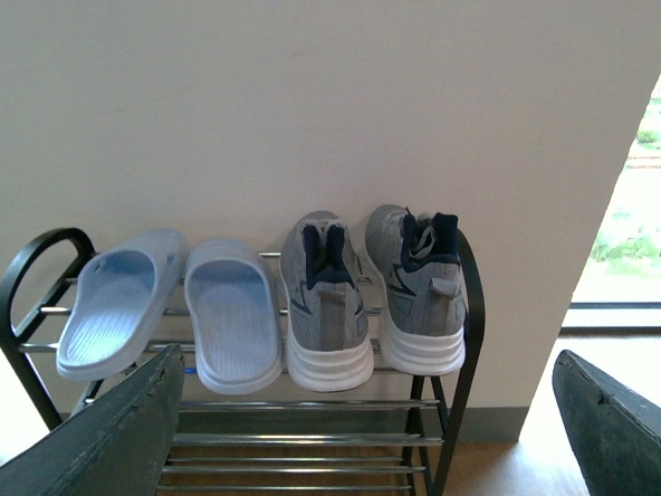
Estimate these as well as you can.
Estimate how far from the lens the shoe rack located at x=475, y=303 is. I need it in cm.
43

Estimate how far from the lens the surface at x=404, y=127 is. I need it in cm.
56

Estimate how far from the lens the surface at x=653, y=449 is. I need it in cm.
7

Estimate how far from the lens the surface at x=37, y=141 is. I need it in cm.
57

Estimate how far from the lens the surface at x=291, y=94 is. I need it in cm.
54

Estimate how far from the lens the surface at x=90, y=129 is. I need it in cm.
56

